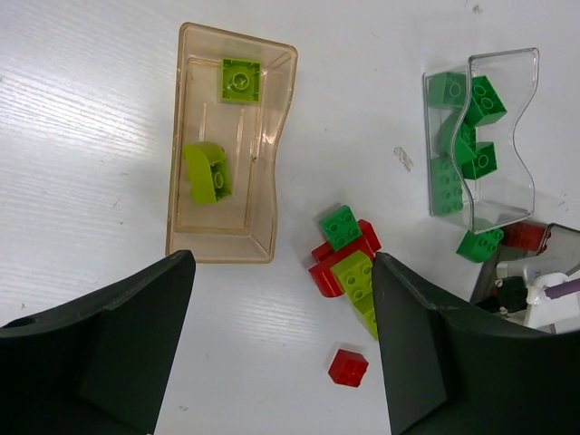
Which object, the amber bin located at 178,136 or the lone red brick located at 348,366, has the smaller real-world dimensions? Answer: The lone red brick.
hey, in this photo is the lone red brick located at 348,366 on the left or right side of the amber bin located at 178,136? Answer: Right.
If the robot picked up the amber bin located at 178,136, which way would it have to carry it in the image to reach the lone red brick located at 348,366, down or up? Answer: Down.
